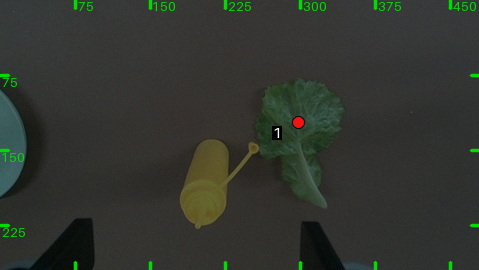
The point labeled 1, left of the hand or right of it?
Right
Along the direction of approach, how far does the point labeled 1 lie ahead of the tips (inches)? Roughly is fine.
~12in
